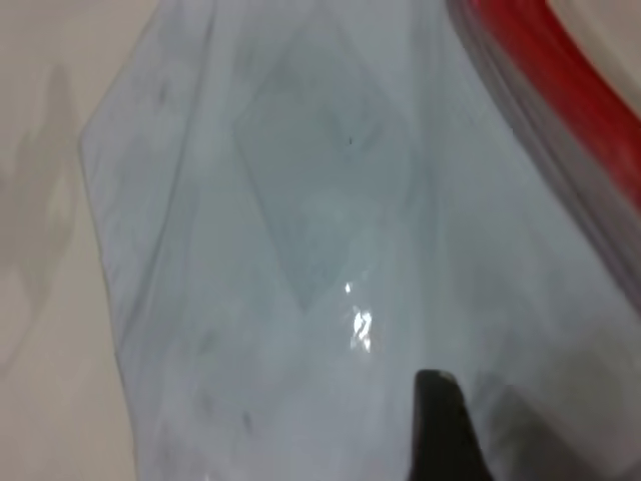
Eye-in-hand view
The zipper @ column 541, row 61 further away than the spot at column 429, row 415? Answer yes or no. yes
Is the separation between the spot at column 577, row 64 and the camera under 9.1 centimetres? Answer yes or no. no
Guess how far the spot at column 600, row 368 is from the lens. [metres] 0.134 metres
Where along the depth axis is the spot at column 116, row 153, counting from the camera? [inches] 12.3 inches
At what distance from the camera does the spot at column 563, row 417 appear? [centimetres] 13.8 centimetres
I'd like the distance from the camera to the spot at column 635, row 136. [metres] 0.136 metres
